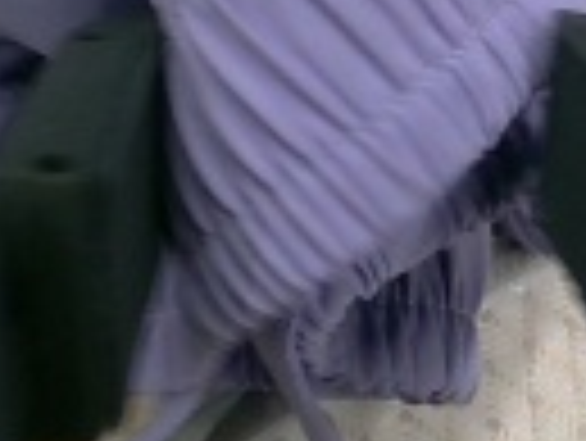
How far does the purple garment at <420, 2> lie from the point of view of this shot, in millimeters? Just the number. 86
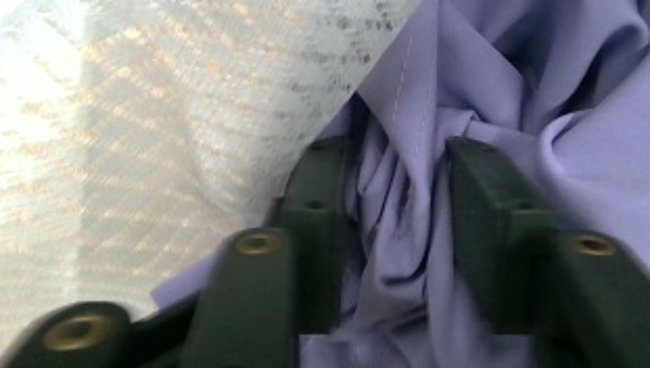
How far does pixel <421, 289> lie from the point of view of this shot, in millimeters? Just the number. 94
